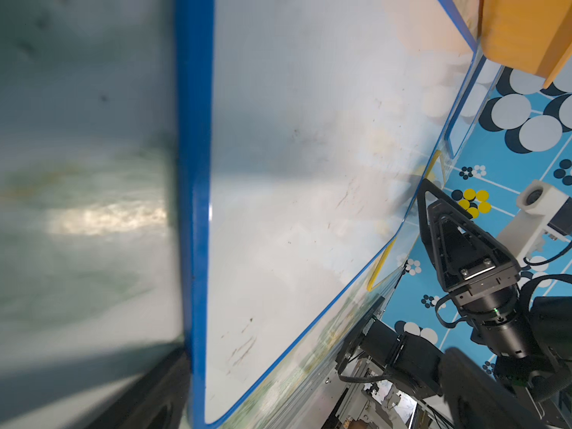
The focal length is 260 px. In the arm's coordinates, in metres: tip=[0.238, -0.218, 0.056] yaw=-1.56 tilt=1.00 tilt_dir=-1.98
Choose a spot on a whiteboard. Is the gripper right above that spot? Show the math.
Whiteboard: at (310, 131)
Where the gripper would land: (234, 304)
Offset right in the picture ≈ 0.052 m
Offset up in the picture ≈ 0.053 m
Picture right, in the arm's axes = (cos(yaw), sin(yaw)) = (cos(-1.56), sin(-1.56)) = (0.011, -1.000)
Picture up, in the arm's axes = (-sin(yaw), cos(yaw)) = (1.000, 0.011)
Move = offset right · picture right + offset up · picture up = 0.052 · (0.011, -1.000) + 0.053 · (1.000, 0.011) = (0.054, -0.051) m
New position = tip + move = (0.238, -0.218) + (0.054, -0.051) = (0.292, -0.269) m
Distance to move = √(0.054² + (-0.051)²) = 0.074 m
Lined up (within 0.02 m)? 0.074 ≥ 0.02, so no
